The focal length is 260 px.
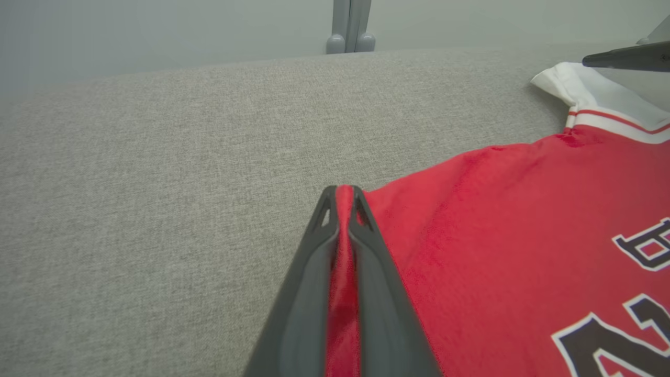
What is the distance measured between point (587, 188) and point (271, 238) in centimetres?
21.3

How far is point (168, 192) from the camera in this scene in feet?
0.489

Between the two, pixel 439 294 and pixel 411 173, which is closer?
pixel 439 294

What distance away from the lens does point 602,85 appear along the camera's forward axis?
21.2cm

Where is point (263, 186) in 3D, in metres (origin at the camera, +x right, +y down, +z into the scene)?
(-0.044, 0.004, 0.155)

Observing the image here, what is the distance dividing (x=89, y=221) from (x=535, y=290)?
247 millimetres

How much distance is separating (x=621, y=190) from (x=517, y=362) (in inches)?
6.01

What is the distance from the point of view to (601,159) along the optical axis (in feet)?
0.606

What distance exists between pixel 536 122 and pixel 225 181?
0.812 ft

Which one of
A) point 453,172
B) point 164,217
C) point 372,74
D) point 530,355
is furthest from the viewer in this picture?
point 372,74

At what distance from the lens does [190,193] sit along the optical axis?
5.87 inches

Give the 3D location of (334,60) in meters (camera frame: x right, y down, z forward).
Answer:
(-0.001, -0.117, 0.249)

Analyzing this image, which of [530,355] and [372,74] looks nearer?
[530,355]

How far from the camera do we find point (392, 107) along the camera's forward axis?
20.7 centimetres

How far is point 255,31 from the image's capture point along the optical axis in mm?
471

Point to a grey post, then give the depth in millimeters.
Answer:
[350,26], 514 millimeters

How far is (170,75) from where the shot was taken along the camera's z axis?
0.724 feet

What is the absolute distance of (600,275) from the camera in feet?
0.450
